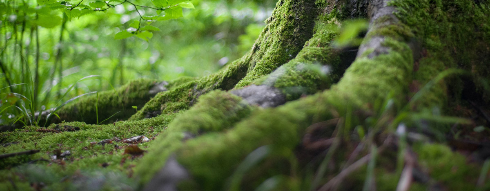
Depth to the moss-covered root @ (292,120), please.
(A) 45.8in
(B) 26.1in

(B)

